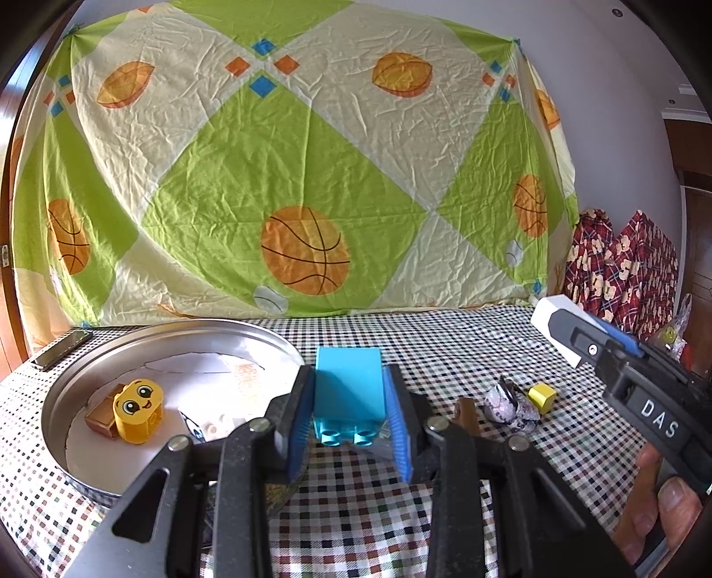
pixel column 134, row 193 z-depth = 13.6 inches.
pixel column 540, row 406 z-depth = 8.9 inches.
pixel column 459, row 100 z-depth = 17.0 inches.
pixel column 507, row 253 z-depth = 22.1 inches.
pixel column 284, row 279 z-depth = 18.5 inches.
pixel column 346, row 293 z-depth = 20.0 inches.
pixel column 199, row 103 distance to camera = 12.8 inches.
